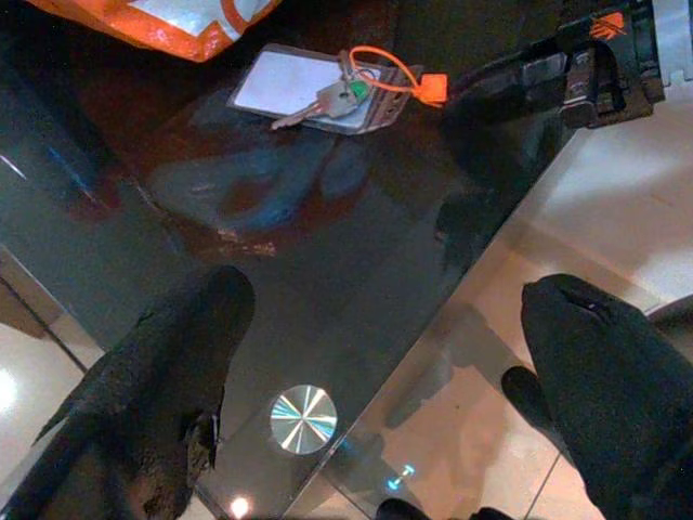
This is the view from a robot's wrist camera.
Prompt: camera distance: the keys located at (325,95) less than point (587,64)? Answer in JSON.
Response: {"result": false}

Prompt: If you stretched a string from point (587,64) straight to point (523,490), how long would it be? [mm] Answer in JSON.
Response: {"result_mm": 678}

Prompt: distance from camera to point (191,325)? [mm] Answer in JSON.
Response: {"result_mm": 74}

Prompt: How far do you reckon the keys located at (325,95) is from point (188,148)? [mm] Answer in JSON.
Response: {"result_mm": 95}

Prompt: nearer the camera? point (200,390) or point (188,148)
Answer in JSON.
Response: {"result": "point (200,390)"}

